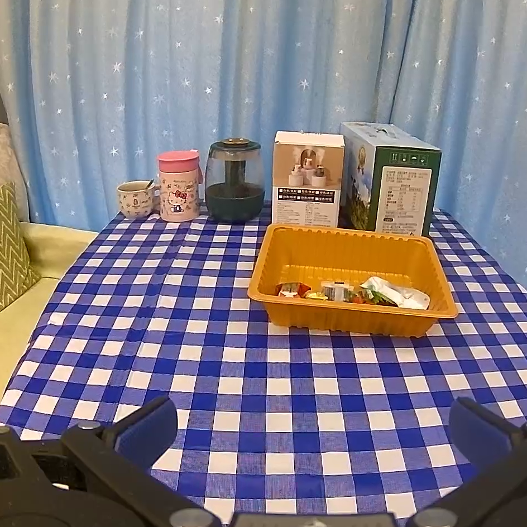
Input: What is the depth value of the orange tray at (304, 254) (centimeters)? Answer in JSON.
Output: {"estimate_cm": 69.5}
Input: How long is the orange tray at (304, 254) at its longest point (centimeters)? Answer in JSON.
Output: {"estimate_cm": 27.5}
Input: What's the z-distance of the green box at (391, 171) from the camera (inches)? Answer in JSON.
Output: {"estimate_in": 27.4}
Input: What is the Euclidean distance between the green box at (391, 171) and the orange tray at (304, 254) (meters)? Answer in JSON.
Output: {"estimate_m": 0.212}
